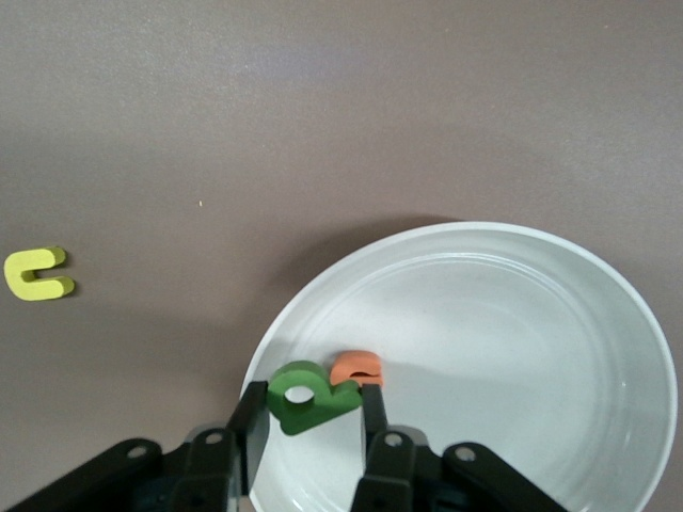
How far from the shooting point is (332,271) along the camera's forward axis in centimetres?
17.0

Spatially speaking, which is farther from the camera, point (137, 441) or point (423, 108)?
point (423, 108)

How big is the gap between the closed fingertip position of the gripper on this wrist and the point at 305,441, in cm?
4.9

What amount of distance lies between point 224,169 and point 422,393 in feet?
0.457

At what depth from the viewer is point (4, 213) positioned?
183 mm

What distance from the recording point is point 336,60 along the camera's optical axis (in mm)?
173

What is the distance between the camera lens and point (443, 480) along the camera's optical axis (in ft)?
0.348

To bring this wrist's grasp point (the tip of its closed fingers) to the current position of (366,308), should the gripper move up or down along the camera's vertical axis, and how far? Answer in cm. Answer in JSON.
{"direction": "up", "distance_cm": 3.6}

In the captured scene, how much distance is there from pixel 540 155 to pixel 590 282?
6.0 centimetres

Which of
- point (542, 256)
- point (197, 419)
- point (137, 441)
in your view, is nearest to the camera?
point (137, 441)

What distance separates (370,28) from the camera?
0.560 feet

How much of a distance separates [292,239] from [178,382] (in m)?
0.091

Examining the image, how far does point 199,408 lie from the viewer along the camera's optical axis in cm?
20.3

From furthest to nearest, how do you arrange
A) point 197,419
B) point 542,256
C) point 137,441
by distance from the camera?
point 197,419
point 542,256
point 137,441

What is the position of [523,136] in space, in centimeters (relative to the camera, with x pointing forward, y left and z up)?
(18.1, -7.9, 5.4)

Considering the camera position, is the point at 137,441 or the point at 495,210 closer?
the point at 137,441

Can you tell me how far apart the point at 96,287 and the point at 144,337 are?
0.032m

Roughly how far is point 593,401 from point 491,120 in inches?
5.59

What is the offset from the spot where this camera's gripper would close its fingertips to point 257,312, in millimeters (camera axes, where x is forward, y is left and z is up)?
(30, 30, 34)

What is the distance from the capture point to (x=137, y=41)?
0.170 m

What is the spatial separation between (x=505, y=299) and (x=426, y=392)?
0.058 meters

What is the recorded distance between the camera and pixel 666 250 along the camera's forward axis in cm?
19.2

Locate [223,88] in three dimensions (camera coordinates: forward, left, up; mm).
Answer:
(174, 51, 72)

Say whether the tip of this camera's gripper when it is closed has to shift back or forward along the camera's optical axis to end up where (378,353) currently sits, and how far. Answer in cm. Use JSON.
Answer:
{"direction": "forward", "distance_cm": 3.1}

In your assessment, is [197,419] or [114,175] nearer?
[114,175]

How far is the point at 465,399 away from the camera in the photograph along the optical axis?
0.659ft

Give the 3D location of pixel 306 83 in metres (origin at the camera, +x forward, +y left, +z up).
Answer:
(0.175, 0.016, 0.074)
